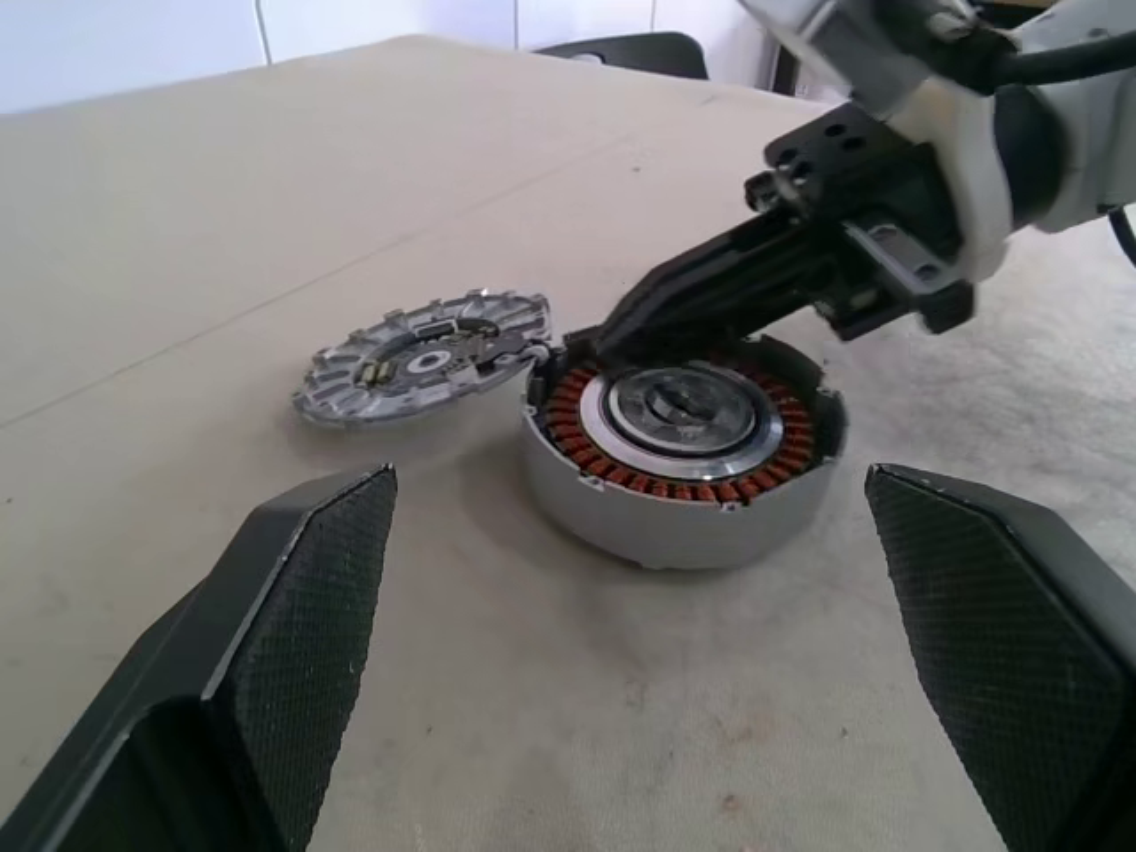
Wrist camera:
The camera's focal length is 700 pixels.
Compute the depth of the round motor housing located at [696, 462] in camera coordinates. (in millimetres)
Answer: 179 millimetres.
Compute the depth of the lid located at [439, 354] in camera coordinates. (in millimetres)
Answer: 236 millimetres.
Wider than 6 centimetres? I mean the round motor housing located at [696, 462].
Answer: Yes.
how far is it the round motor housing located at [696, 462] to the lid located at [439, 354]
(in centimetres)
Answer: 10.1 centimetres.
